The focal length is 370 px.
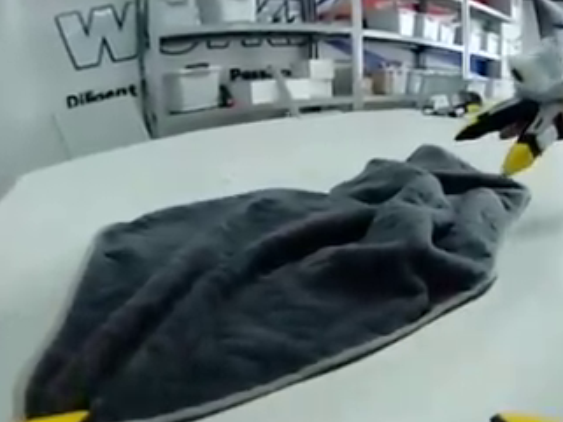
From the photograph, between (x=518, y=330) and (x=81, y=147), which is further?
(x=81, y=147)

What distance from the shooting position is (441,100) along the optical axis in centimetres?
146.2

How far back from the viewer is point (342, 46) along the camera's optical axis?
343.7 cm

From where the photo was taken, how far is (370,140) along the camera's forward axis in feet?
2.797

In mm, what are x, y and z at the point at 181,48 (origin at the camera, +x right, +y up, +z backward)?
(-833, 1353, -2750)

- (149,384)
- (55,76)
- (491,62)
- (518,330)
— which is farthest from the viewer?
(491,62)

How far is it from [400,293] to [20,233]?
564 mm

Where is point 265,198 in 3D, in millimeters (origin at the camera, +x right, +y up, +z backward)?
(-18, 14, -411)

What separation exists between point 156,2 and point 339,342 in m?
2.383

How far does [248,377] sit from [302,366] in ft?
0.114

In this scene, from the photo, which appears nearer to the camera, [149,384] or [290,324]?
[149,384]

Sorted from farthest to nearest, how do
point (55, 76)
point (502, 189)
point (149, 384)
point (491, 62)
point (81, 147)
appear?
point (491, 62), point (55, 76), point (81, 147), point (502, 189), point (149, 384)

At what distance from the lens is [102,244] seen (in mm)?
372

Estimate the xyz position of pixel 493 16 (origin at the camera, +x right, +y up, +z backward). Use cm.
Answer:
(271.3, 268.2, -378.3)

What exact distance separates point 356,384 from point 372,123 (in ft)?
3.339

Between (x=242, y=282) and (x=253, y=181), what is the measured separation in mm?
329

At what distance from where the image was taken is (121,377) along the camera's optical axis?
200mm

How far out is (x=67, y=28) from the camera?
2212 millimetres

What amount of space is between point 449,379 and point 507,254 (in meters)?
0.195

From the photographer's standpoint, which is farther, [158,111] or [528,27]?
[528,27]

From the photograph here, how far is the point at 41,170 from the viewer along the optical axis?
0.954 meters

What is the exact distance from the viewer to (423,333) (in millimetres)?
240

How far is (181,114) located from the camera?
2.294 m
